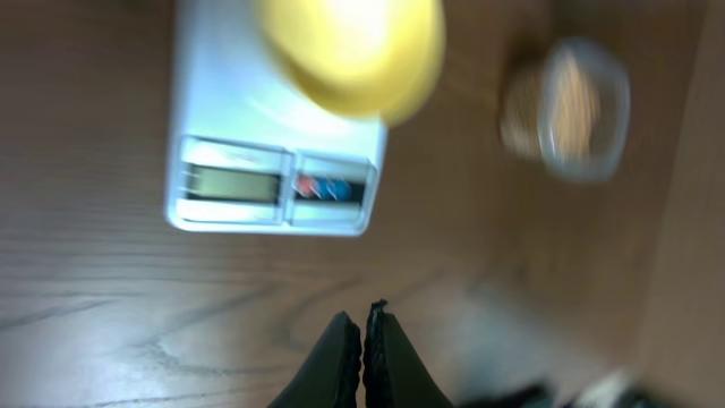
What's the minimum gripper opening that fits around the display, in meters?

0.019 meters

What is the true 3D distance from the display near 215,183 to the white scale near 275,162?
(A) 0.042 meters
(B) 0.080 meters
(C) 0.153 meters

(A) 0.042 meters

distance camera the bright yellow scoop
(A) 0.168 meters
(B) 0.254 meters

(B) 0.254 meters

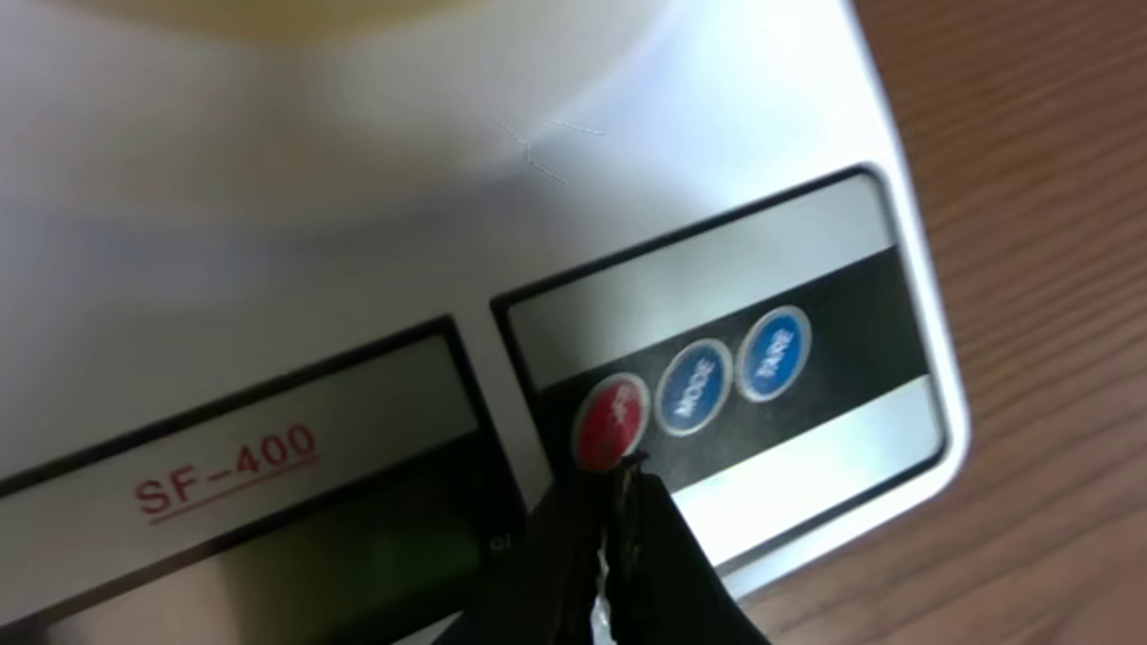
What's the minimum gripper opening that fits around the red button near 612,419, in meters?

0.010 meters

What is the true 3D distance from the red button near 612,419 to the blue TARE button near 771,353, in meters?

0.028 meters

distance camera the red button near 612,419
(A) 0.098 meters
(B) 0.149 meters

(A) 0.098 meters

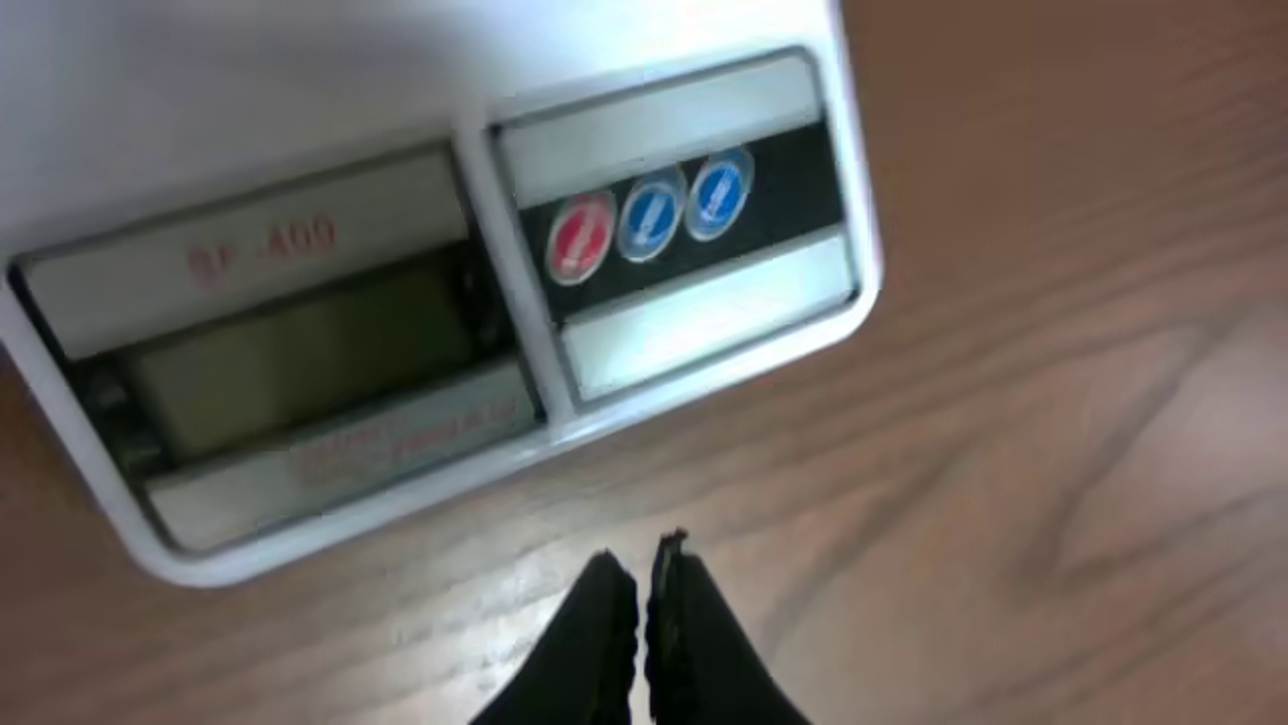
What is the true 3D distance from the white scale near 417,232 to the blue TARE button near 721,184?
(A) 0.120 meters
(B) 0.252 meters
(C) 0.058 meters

(C) 0.058 meters

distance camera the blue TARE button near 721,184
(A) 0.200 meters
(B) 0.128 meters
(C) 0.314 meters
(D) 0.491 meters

(B) 0.128 meters

